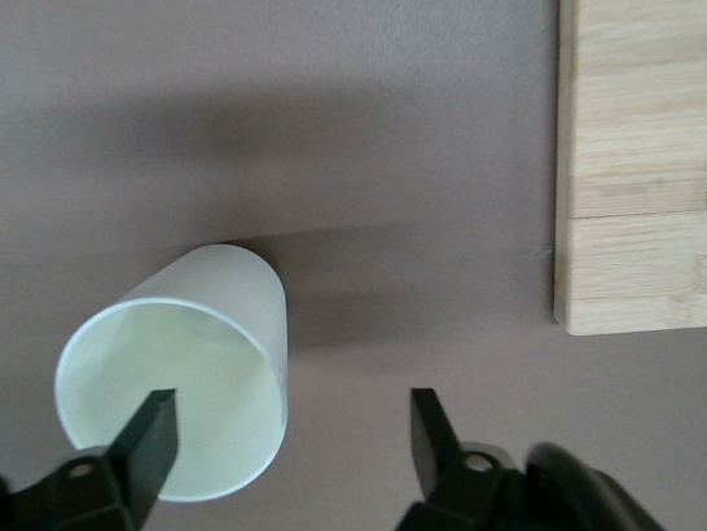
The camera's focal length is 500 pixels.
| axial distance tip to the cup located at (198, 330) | 7.1 cm. |
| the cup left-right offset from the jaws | 4.7 cm left. |
